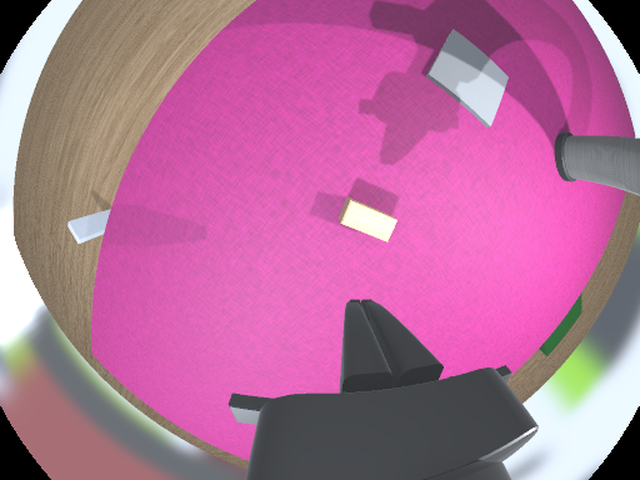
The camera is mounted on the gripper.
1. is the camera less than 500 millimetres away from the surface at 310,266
yes
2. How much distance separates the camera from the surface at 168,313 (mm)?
Roughly 306 millimetres.
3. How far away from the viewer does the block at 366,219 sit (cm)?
It's about 21.8 centimetres away.
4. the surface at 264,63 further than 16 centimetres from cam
yes
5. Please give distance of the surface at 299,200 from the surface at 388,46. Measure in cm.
My estimate is 22.6 centimetres.
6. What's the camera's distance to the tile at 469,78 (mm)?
Roughly 188 millimetres from the viewpoint.
